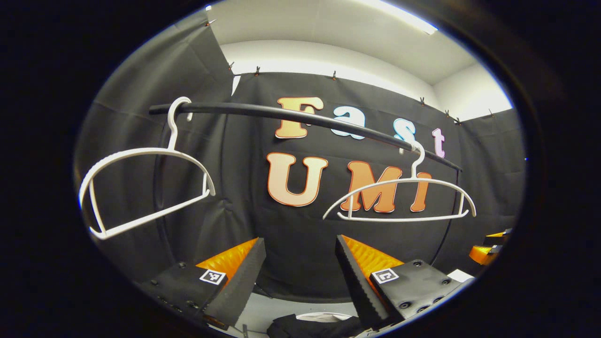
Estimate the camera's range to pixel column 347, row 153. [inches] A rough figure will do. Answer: Close to 31 inches.
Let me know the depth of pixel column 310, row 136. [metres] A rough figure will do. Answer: Close to 0.81 metres.
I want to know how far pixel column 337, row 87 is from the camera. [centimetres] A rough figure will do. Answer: Roughly 90 centimetres.
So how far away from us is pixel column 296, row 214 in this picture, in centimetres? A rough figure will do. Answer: The camera is 77 centimetres from pixel column 296, row 214.
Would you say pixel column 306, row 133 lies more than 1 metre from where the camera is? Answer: no
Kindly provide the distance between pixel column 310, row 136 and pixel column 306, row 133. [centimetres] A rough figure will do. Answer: Somewhere around 3 centimetres.
